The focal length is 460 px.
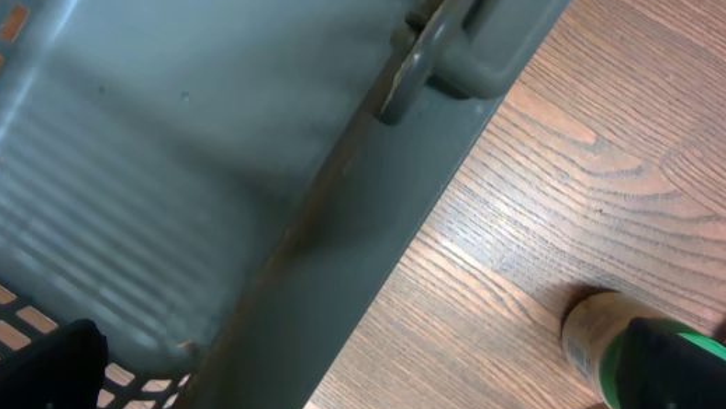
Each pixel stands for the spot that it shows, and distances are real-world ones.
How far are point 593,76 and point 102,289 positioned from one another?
38.4 cm

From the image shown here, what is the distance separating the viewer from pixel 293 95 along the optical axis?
0.306 metres

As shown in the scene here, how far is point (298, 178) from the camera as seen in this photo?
1.023 ft

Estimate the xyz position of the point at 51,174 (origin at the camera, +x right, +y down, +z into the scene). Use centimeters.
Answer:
(-22.5, -2.2, 31.7)

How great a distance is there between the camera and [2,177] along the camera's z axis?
1.040 feet

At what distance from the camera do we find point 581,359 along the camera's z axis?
0.980 feet

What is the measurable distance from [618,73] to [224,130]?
0.280 m

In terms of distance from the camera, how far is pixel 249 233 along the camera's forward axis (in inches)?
12.48

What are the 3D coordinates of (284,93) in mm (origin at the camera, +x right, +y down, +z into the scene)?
(-54, -76, 306)

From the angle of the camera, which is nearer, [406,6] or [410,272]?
[406,6]

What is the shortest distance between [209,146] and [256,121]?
3.8 cm

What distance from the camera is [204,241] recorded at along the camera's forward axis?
1.046 feet

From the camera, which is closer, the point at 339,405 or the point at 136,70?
the point at 136,70

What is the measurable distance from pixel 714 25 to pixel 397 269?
0.912ft

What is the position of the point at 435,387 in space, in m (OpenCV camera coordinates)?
(0.054, 0.137, 0.347)

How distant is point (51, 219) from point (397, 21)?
0.930 feet

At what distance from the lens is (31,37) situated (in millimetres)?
296

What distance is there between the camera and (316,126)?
308 mm

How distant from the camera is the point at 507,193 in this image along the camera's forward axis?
332 millimetres

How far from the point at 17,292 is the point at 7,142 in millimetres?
108
